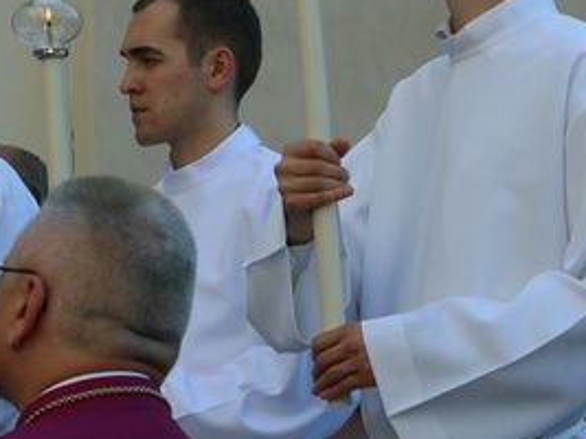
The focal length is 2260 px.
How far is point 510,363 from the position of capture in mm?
3424

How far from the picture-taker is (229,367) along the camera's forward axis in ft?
14.8

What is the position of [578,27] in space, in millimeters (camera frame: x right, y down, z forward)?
(481, -324, 3800)

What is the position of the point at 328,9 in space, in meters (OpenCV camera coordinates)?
(0.17, -1.00, 10.78)

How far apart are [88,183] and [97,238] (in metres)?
0.09

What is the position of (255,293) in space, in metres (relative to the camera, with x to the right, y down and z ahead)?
(-0.06, 0.12, 3.82)

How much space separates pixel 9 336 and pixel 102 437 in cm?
20

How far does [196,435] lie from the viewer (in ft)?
14.4

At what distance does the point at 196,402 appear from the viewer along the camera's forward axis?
4.42 m

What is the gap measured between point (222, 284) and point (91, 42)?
17.3 ft

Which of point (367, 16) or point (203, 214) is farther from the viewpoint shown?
point (367, 16)

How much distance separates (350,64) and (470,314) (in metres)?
7.53

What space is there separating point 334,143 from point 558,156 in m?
0.37

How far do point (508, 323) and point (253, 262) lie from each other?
0.54 m

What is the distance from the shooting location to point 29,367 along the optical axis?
264 centimetres

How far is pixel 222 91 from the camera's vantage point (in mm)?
4899

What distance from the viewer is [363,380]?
347cm

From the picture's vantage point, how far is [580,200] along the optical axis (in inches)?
141

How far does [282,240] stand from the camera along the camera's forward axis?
376 centimetres
